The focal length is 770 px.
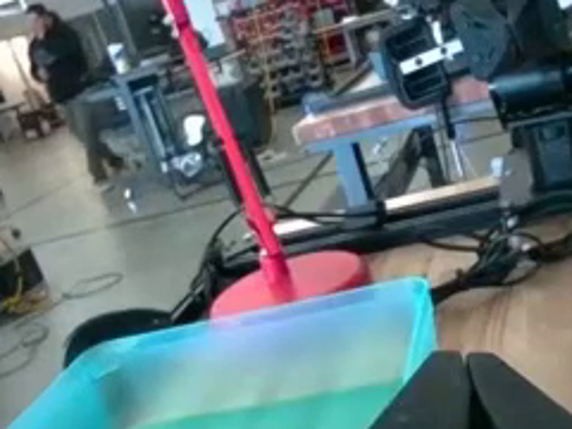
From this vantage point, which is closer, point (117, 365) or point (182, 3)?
point (117, 365)

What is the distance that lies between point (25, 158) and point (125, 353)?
5310mm

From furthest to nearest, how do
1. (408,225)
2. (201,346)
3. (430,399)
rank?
(408,225) → (201,346) → (430,399)

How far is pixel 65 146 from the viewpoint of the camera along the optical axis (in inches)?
229.82

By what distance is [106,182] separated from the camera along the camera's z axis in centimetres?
589.7

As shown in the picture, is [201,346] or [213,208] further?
[213,208]

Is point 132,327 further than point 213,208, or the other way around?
point 213,208

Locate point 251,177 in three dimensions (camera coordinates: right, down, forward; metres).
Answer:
(-0.027, -0.031, 0.688)

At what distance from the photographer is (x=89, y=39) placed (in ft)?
18.497

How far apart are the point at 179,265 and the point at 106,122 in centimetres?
179.3

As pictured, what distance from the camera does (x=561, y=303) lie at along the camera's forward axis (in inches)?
21.38

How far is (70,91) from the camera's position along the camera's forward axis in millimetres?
5563

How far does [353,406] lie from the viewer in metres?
0.497

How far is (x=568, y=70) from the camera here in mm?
673

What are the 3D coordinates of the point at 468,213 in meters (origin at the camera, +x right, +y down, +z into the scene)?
(0.184, -0.001, 0.761)

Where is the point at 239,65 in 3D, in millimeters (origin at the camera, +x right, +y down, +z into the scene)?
(-281, -965, 5226)

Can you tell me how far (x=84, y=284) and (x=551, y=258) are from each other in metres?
4.283

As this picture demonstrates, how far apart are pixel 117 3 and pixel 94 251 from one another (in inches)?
66.65

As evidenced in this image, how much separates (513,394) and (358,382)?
17.47 inches

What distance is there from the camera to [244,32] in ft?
17.485

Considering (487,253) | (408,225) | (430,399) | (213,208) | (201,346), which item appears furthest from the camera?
(213,208)

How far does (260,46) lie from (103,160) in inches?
56.50

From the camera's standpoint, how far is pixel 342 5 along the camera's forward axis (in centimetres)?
534.7
